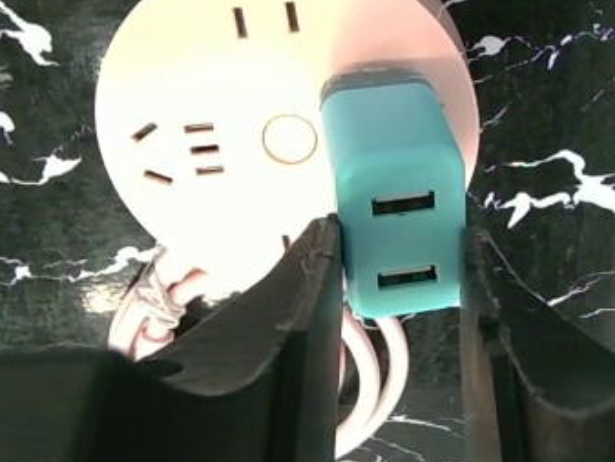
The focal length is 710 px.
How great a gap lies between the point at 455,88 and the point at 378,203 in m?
0.048

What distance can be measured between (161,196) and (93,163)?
4.4 cm

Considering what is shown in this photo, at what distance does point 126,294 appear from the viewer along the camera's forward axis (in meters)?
0.245

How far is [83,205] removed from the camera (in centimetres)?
24.1

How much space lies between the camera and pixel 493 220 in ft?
0.756

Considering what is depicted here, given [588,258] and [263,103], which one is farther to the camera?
[588,258]

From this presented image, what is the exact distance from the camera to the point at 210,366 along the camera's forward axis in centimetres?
8.0

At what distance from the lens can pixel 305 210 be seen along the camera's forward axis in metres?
0.197

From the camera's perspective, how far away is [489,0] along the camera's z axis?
0.624 ft

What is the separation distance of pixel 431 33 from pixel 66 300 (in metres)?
0.164

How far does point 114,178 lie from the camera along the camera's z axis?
0.651ft

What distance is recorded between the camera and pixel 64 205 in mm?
241

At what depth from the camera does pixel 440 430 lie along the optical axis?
0.286 metres

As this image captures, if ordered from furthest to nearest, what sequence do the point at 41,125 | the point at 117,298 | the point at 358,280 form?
the point at 117,298, the point at 41,125, the point at 358,280

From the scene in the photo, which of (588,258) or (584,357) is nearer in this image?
(584,357)

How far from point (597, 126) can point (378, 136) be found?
101 mm

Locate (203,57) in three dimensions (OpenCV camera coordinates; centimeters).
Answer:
(-2.5, -4.2, 17.5)

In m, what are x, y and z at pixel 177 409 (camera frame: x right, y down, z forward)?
(-0.008, 0.011, 0.045)

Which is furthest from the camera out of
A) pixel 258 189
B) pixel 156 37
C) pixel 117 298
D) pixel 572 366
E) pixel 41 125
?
pixel 117 298

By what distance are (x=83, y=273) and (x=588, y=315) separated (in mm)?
177

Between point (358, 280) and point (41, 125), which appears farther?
point (41, 125)

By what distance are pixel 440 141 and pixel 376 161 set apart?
1.3cm

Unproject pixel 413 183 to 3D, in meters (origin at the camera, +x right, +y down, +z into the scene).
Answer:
(0.021, -0.009, 0.138)
